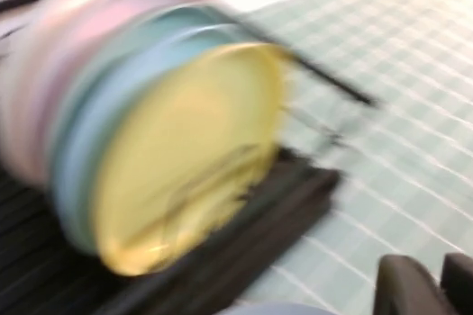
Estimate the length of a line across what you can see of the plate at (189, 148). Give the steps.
Physical size ≈ 17.4 cm
Edge pixels: (93, 222), (282, 84)
Size in pixels = √((282 − 93)² + (222 − 84)²) = 234 px
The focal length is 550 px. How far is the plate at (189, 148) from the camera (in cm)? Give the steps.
Depth = focal length × physical size / size in pixels = 550 × 17.4 / 234 = 40.9 cm
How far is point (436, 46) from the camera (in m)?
0.838
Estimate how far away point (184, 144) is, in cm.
38.4
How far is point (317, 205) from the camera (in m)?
0.495
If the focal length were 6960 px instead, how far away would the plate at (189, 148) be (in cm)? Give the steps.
Depth = focal length × physical size / size in pixels = 6960 × 17.4 / 234 = 517.5 cm
